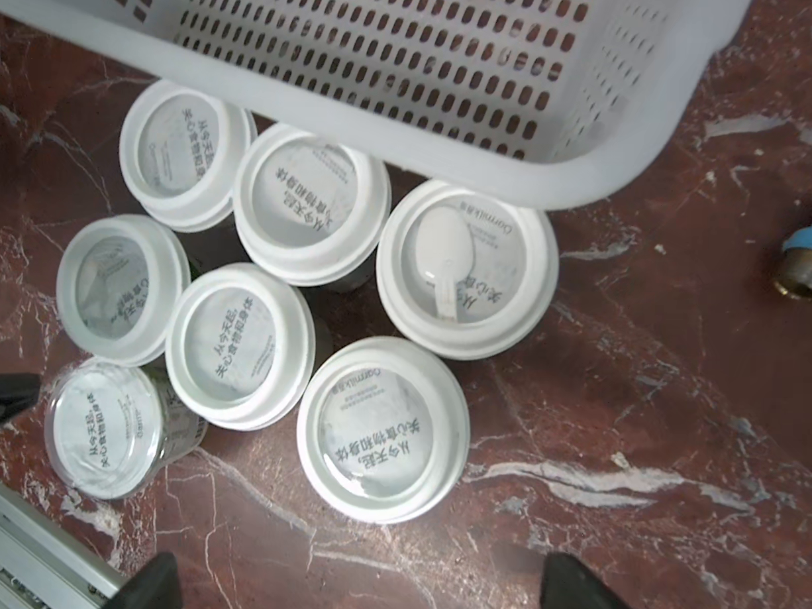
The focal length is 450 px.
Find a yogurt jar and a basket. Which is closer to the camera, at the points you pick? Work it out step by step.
Yogurt jar: at (508, 286), depth ≈ 18.0 cm
Basket: at (503, 59), depth ≈ 25.2 cm
Compare the depths: 18.0 < 25.2
Closer: yogurt jar
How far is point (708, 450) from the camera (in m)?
0.21
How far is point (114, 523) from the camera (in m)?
0.30
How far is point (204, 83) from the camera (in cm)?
18.3
